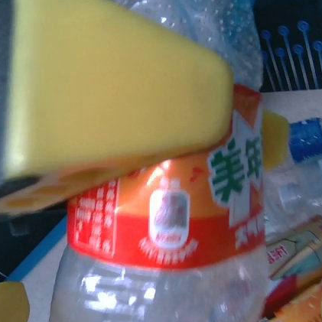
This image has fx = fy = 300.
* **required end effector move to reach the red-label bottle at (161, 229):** 0.3 centimetres left, then 3.5 centimetres up, then 1.5 centimetres back
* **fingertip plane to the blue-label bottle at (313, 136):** 33.0 centimetres
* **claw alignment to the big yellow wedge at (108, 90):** 1.1 centimetres left, then 6.4 centimetres up
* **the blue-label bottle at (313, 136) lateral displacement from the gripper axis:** 19.6 centimetres right
